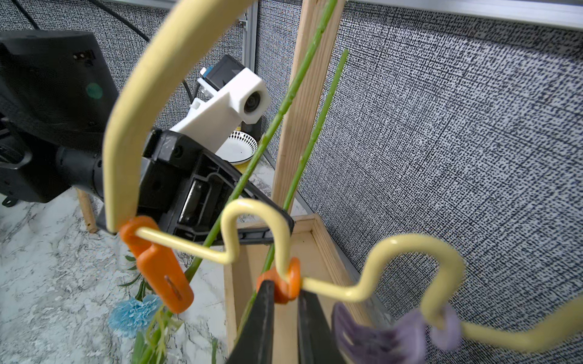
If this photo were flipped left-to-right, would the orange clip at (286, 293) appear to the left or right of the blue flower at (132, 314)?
Left.
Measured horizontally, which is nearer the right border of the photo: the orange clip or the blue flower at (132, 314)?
The orange clip.
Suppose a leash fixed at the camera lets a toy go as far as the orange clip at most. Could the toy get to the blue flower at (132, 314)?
No.
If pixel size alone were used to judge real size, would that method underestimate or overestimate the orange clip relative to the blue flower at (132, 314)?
Overestimate.
